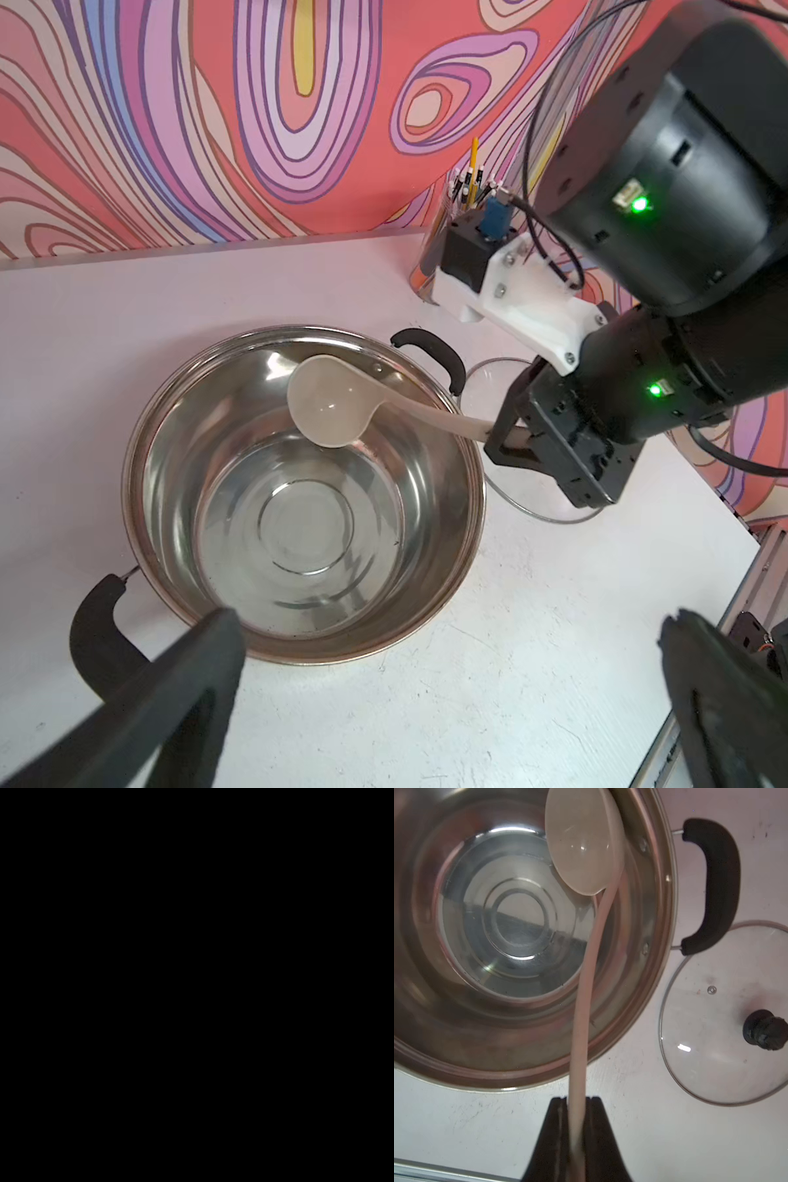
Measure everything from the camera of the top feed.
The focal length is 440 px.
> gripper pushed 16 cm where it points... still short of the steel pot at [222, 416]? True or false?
True
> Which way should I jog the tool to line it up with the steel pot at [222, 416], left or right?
Left!
